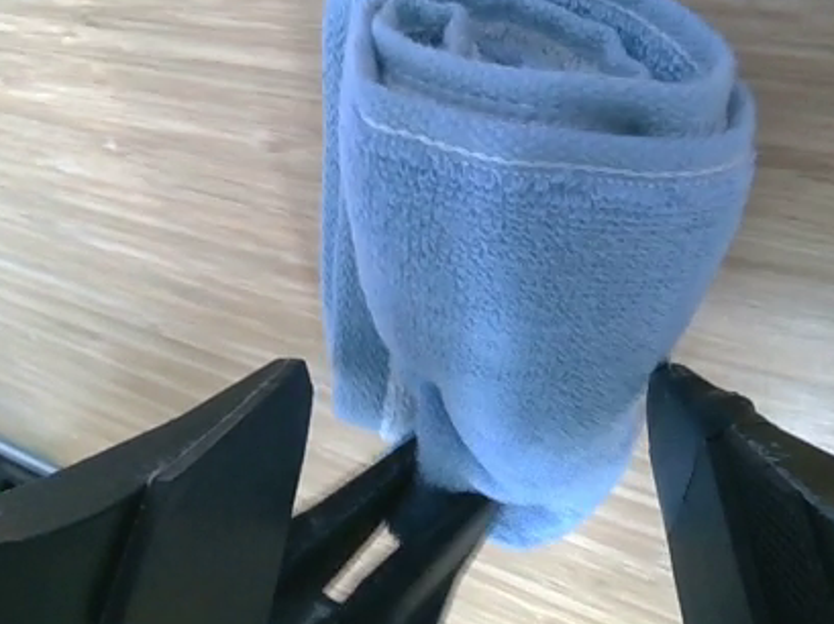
the blue towel at pixel (537, 180) fingertip range	1.8in
